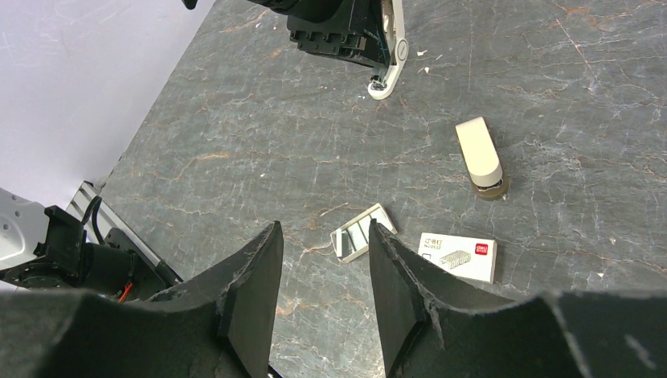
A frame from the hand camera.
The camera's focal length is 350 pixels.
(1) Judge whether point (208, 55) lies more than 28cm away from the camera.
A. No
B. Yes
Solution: B.
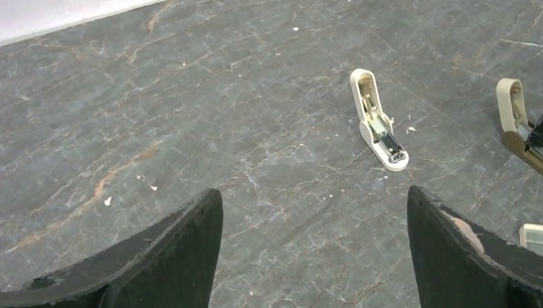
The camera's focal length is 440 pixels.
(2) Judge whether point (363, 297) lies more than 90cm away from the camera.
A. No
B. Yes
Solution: A.
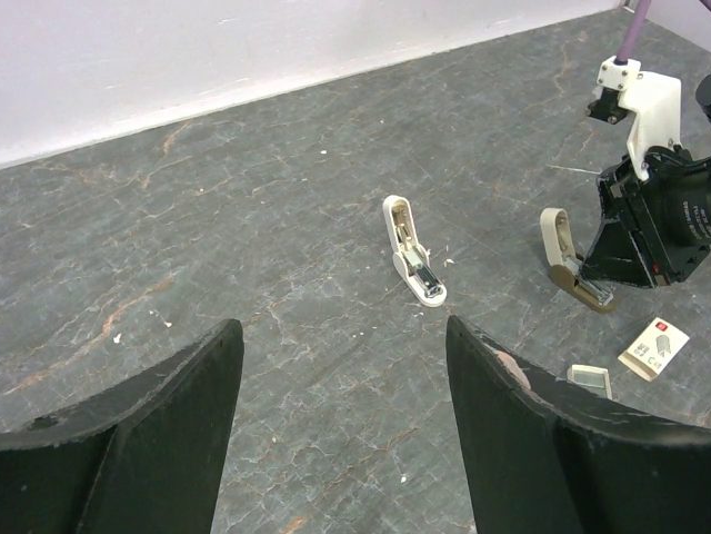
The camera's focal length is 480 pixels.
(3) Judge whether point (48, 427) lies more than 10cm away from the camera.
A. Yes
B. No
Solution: B.
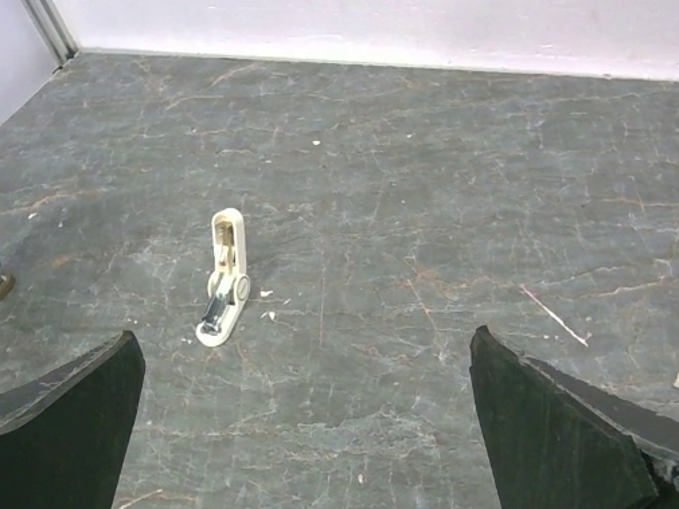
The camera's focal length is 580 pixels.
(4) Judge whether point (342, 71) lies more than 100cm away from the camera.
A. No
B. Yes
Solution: A.
